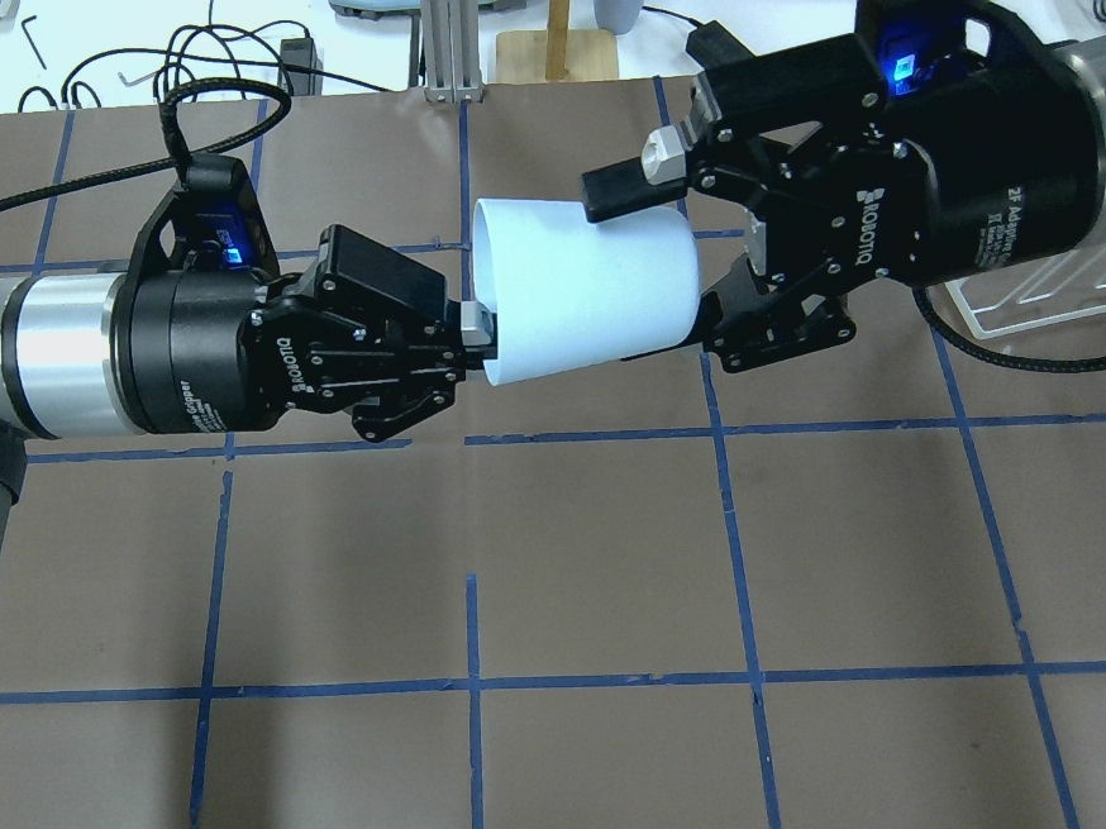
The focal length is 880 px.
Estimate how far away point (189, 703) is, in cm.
79.5
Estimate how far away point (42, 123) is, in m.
1.09
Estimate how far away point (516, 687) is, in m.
0.78
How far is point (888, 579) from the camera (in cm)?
80.3
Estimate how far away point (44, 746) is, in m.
0.78
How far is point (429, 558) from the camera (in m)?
0.83
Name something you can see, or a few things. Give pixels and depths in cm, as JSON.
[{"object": "black coiled cable", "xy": [194, 43], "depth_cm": 122.9}, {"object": "blue cup on desk", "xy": [615, 17], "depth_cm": 118.1}, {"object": "aluminium frame post", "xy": [452, 28], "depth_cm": 97.0}, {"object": "wooden mug tree stand", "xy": [559, 52], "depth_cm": 116.1}, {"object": "black allen key", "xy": [28, 36], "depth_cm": 128.2}]
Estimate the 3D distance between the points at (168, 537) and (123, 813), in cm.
25.0
